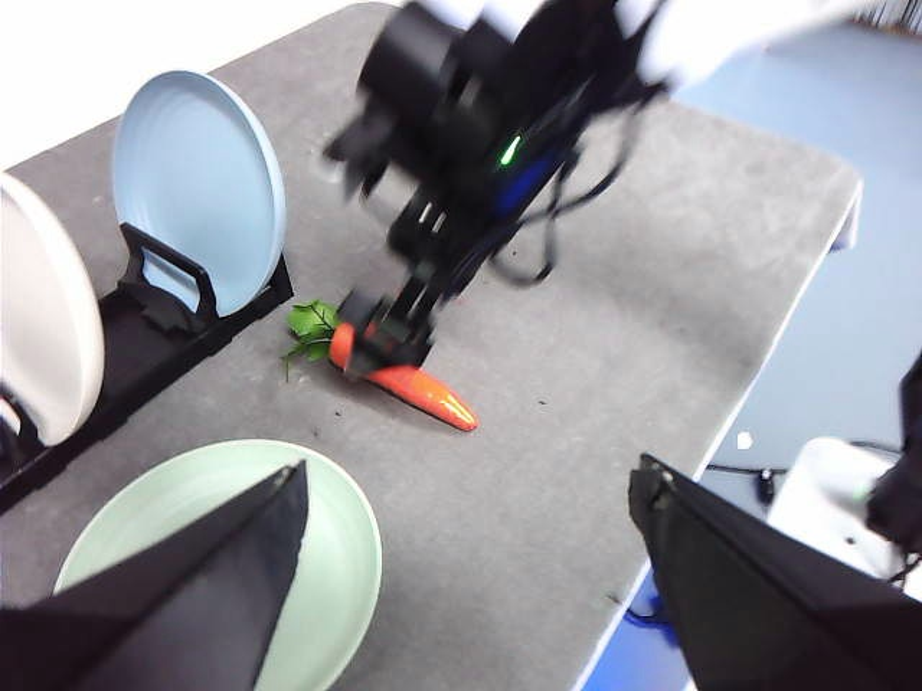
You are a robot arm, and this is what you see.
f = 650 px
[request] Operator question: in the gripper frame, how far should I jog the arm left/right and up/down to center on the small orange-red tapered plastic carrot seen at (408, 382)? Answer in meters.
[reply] left 0.050 meters and down 0.136 meters
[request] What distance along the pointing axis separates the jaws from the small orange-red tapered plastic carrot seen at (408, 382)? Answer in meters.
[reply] 0.361 meters
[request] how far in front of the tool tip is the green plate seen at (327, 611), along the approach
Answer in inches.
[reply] 8.7 inches
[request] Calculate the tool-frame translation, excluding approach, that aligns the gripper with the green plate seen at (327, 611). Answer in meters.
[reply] left 0.093 meters and down 0.236 meters
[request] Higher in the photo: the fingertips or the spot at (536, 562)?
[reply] the fingertips
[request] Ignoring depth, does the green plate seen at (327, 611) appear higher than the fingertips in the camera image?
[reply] no
